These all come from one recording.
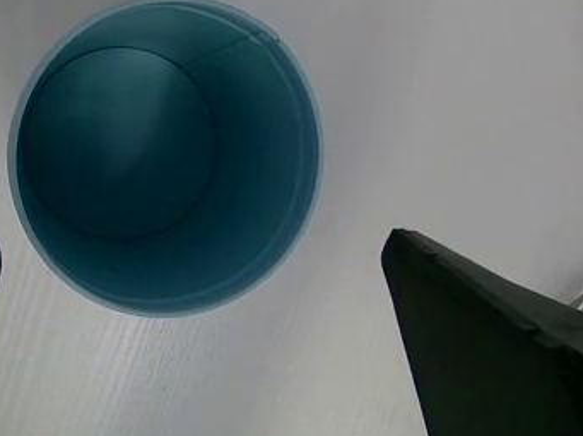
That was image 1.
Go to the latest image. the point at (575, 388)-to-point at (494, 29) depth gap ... 339 mm
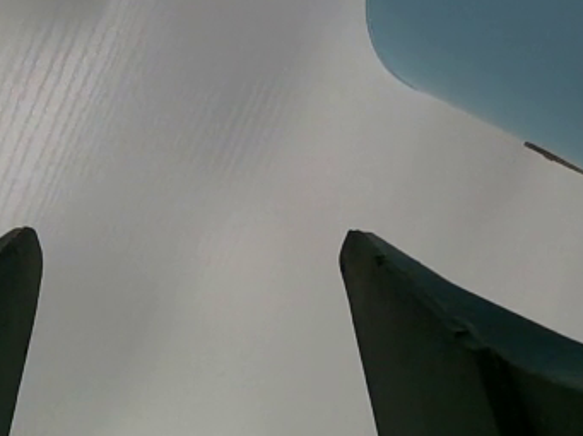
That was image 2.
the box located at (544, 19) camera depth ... 215 mm
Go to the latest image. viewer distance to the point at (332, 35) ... 292 mm
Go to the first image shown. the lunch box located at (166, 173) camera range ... 362 mm
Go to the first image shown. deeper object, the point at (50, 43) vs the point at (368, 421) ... the point at (368, 421)
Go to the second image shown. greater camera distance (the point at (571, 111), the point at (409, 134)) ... the point at (409, 134)
